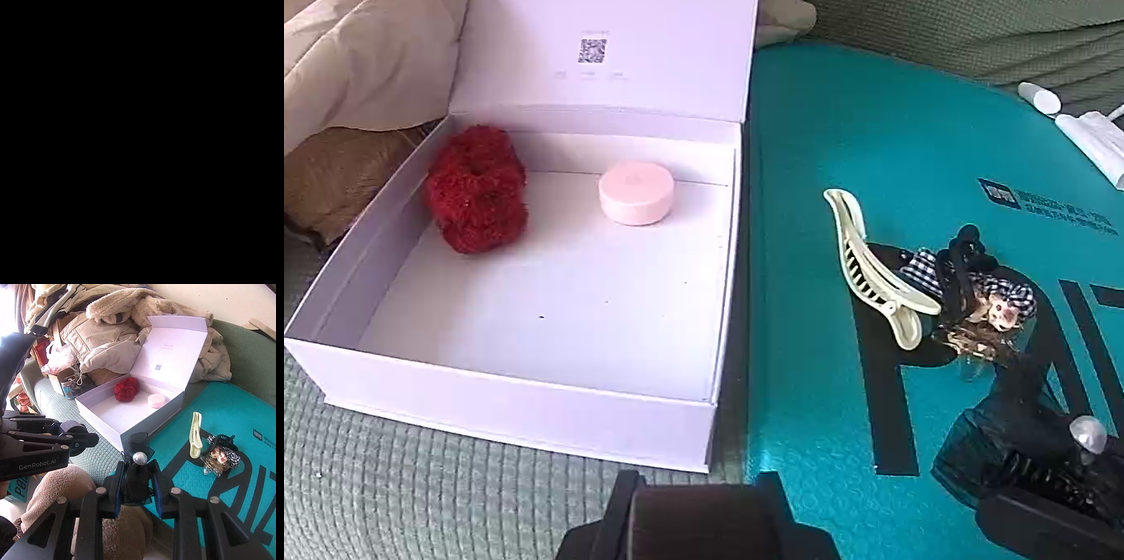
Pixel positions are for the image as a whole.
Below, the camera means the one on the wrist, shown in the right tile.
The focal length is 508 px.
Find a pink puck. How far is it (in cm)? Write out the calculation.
Location: (635, 192)
Endpoints: (598, 194), (675, 194)
Span in pixels = 675 − 598 = 77 px
Physical span ≈ 5.1 cm
Depth = focal length × physical span ÷ span in pixels = 508 × 5.1 ÷ 77 = 33.6 cm
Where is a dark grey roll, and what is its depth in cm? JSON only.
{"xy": [701, 537], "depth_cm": 9.0}
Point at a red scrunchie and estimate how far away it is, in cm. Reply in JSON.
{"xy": [475, 201], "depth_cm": 27.7}
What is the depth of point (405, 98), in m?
0.285
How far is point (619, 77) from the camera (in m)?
0.318
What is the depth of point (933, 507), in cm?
22.6
